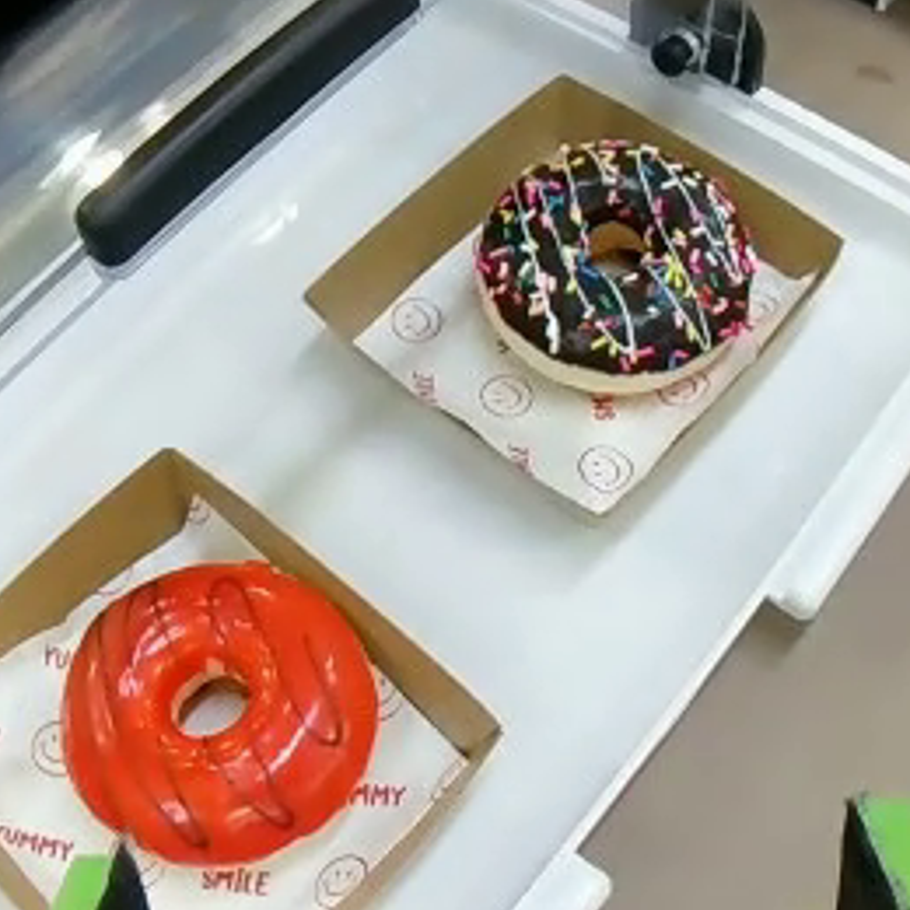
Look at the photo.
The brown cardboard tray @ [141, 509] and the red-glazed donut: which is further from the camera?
The brown cardboard tray is deeper.
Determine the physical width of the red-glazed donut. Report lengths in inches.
3.6 inches wide.
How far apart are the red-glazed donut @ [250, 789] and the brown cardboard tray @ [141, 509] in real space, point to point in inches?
Roughly 4.1 inches.
